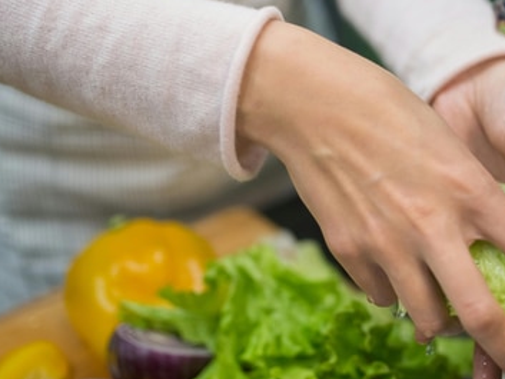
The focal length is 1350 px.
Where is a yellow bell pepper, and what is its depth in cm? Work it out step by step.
Pixel: (130, 273)
Opposite edges: (67, 315), (195, 232)
Apparent span = √((195 − 67)² + (315 − 232)²) = 153 px
Physical span ≈ 9.3 cm
Depth = focal length × physical span ÷ apparent span = 1350 × 9.3 ÷ 153 = 82.1 cm
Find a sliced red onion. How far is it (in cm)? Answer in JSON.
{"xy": [155, 368], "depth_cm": 76.1}
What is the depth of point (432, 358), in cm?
77.4
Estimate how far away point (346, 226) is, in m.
0.618
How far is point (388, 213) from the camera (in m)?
0.602
